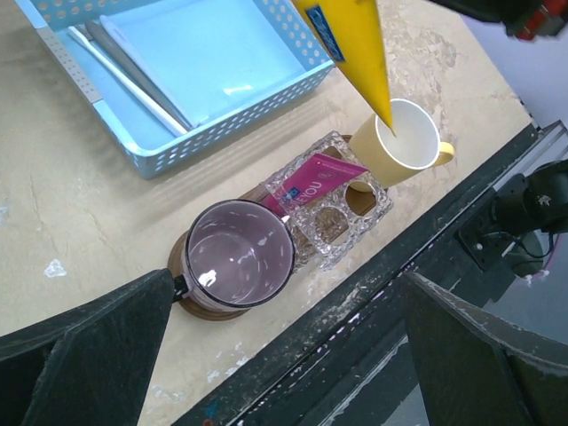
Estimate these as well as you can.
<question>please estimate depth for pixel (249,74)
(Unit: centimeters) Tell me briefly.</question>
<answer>In this image, the depth of pixel (249,74) is roughly 49.6 cm.</answer>
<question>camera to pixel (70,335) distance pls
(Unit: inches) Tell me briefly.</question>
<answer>Pixel (70,335) appears at a camera distance of 3.4 in.</answer>
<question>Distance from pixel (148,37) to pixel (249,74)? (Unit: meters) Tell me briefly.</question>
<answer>Taking depth into account, pixel (249,74) and pixel (148,37) are 0.125 m apart.</answer>
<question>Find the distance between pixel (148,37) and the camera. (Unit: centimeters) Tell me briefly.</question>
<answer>From the lens, pixel (148,37) is about 46.3 cm away.</answer>
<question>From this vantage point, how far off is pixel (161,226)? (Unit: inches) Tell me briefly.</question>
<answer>Relative to the camera, pixel (161,226) sits at a depth of 16.0 in.</answer>
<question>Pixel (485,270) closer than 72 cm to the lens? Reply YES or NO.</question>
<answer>YES</answer>
